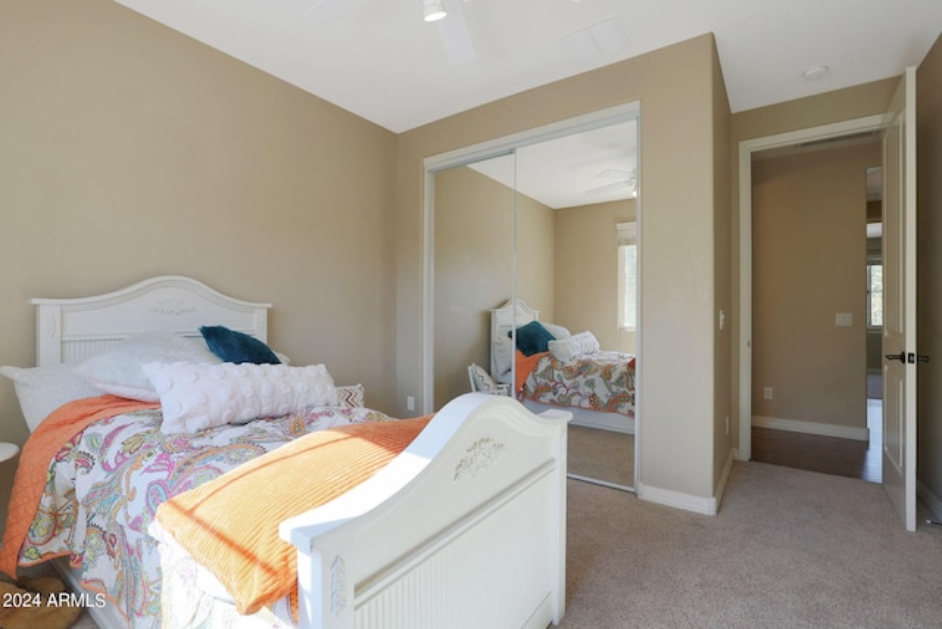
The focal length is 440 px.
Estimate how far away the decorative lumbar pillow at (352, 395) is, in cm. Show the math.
Edges: (337, 391), (364, 391)
Real span: about 18.2 cm
Span in the image = 364 - 337 = 27 px
Distance = focal length * real span / span in the image = 440 * 18.2 / 27 = 296.6 cm
